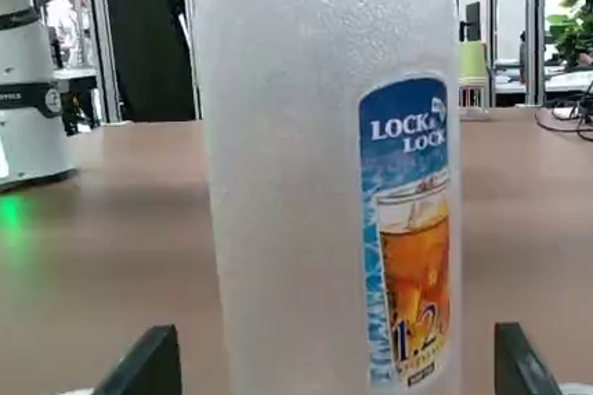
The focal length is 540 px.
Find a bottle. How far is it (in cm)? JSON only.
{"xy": [328, 22], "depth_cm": 14.8}
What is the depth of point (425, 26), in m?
0.162
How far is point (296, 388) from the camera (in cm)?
16.9
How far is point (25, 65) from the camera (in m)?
0.737
